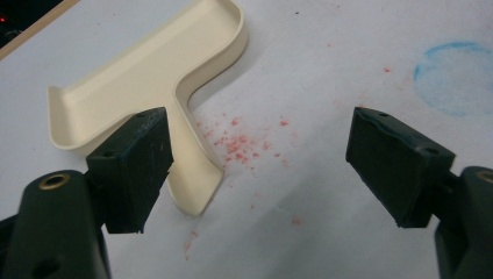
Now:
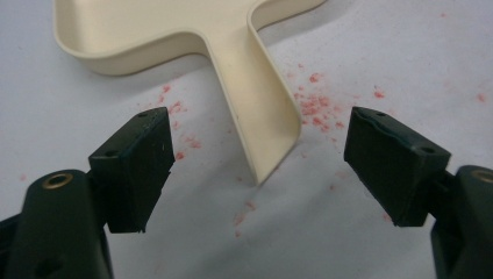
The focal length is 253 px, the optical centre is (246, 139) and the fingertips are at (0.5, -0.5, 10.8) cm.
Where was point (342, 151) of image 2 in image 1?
[260, 175]
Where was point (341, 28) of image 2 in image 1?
[252, 75]
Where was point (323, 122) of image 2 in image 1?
[243, 156]
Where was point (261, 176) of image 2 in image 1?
[199, 209]
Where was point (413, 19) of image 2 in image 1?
[306, 54]
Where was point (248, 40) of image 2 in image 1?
[176, 110]
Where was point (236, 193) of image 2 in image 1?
[184, 226]
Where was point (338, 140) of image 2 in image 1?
[256, 167]
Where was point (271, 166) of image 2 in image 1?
[206, 200]
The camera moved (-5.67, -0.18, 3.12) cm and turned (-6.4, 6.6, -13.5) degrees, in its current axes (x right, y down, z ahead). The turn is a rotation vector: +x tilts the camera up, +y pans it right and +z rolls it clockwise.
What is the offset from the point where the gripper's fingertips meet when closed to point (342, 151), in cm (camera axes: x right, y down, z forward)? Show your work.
In image 1: (260, 175)
Lens distortion: small
With the camera's turn undone = (260, 175) rotated by (6.4, -6.6, 13.5) degrees = (226, 146)
Parallax in x = 226 - 342 = -116 px
Pixels from centre = 226 - 246 = -20 px
Depth = (focal length · move right - pixels from centre · move ahead) / parallax = (253 · (-5.67) - (-20) · 3.12) / (-116) = (-1434.51 - (-62.4)) / (-116) = -1372.11 / (-116) = 11.8 cm
Right of the camera = (x - centre x) · depth / focal length = (342 - 246) · 11.8 / 253 = 4.5 cm
Down from the camera = (y - centre y) · depth / focal length = (151 - 139) · 11.8 / 253 = 0.6 cm
From the fingertips = (right, down, depth) - fingertips = (4.5, 0.6, 11.8) - (0.5, -0.5, 10.8) = (4.0, 1.1, 1.0) cm
If I closed now, would that point be between the fingertips? maybe
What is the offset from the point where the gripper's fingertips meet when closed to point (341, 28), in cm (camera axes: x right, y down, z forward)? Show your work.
In image 1: (252, 75)
Lens distortion: small
With the camera's turn undone = (252, 75) rotated by (6.4, -6.6, 13.5) degrees = (241, 44)
Parallax in x = 241 - 341 = -100 px
Pixels from centre = 241 - 246 = -5 px
Depth = (focal length · move right - pixels from centre · move ahead) / parallax = (253 · (-5.67) - (-5) · 3.12) / (-100) = (-1434.51 - (-15.6)) / (-100) = -1418.91 / (-100) = 14.2 cm
Right of the camera = (x - centre x) · depth / focal length = (341 - 246) · 14.2 / 253 = 5.3 cm
Down from the camera = (y - centre y) · depth / focal length = (28 - 139) · 14.2 / 253 = -6.2 cm
From the fingertips = (right, down, depth) - fingertips = (5.3, -6.2, 14.2) - (0.5, -0.5, 10.8) = (4.8, -5.7, 3.4) cm
If I closed now, would that point be between the fingertips? no
